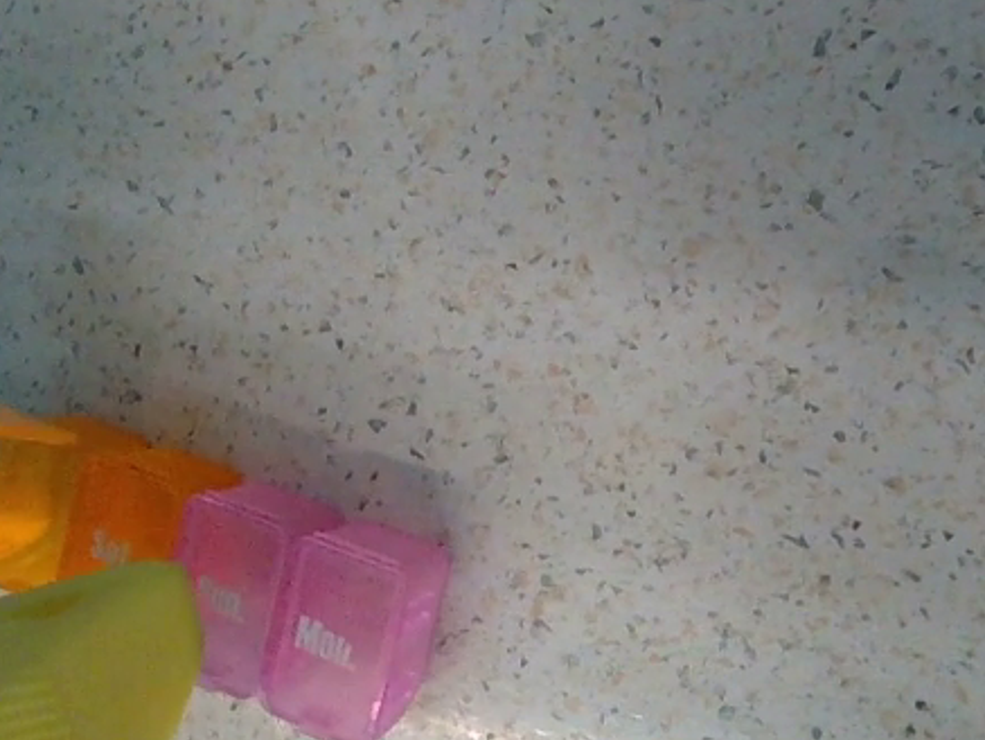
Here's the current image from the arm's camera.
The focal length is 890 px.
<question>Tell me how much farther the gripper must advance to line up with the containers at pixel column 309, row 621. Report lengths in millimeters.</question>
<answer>Looking down the gripper's axis, the fingertips are behind the containers at pixel column 309, row 621 by 61 millimeters.</answer>
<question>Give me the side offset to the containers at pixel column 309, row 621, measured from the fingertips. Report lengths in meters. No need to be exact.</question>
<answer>In the left-right direction, the containers at pixel column 309, row 621 is displaced from the claw by 0.06 meters to the left.</answer>
